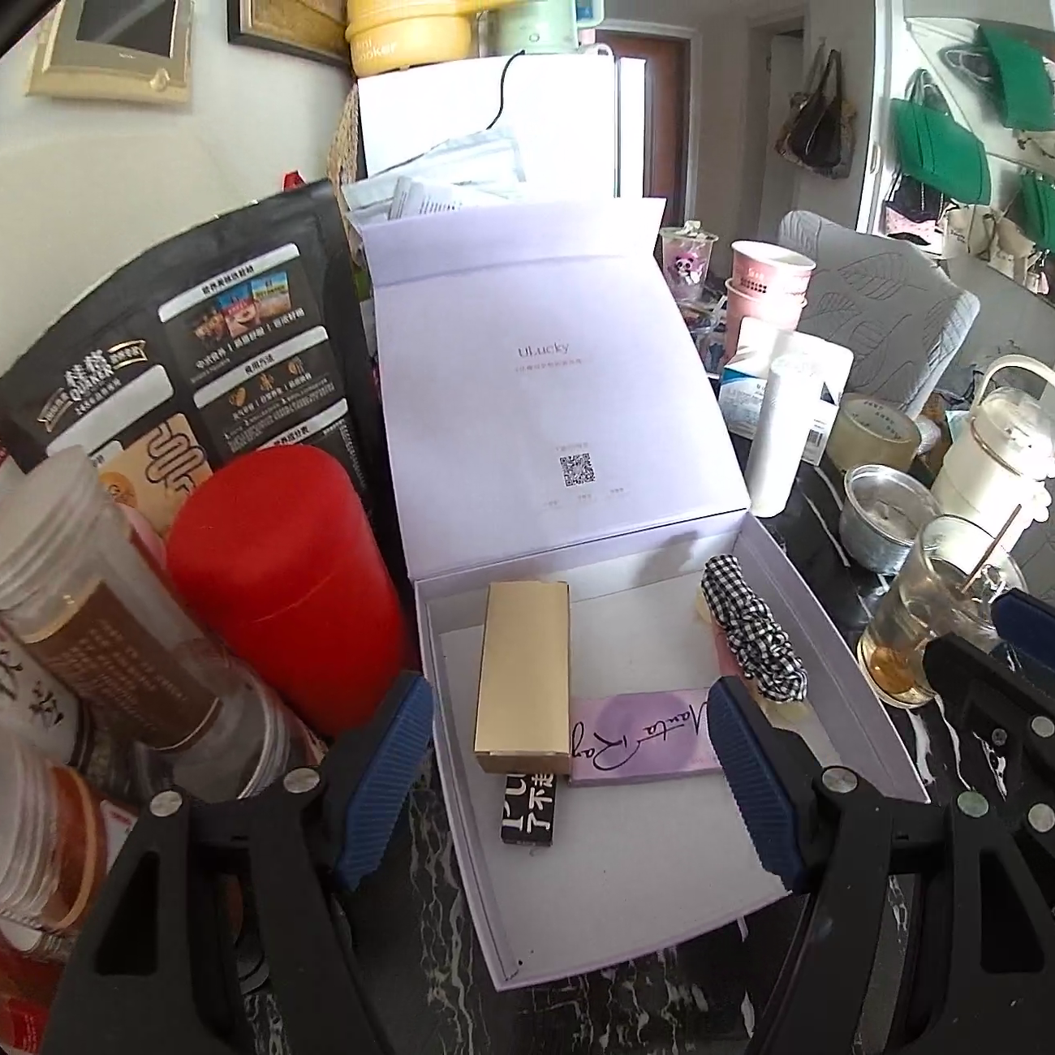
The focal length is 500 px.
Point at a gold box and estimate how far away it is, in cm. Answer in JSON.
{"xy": [524, 730], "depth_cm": 21.7}
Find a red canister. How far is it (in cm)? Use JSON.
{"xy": [272, 551], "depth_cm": 17.7}
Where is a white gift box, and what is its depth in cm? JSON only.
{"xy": [556, 433], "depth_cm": 30.6}
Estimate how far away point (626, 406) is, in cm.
31.6
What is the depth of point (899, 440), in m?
0.423
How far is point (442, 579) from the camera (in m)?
0.283
